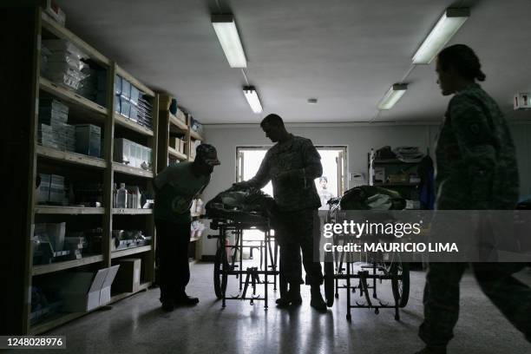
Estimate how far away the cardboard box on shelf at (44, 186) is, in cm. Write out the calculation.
Opposite edges: (45, 173), (41, 203)
Real size ≈ 23.8 cm
Size in the image = √((45 - 41)² + (203 - 173)²) = 30 px
Focal length ≈ 380 px
Depth = focal length · real size / size in the image = 380 · 23.8 / 30 = 301.5 cm
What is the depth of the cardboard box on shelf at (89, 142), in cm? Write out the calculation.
Opposite edges: (88, 123), (88, 155)
Real size ≈ 29.5 cm
Size in the image = 155 - 123 = 32 px
Depth = focal length · real size / size in the image = 380 · 29.5 / 32 = 350.3 cm
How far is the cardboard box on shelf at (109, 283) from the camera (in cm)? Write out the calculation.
Opposite edges: (113, 265), (102, 306)
Real size ≈ 39.8 cm
Size in the image = √((113 - 102)² + (306 - 265)²) = 42 px
Depth = focal length · real size / size in the image = 380 · 39.8 / 42 = 360.1 cm
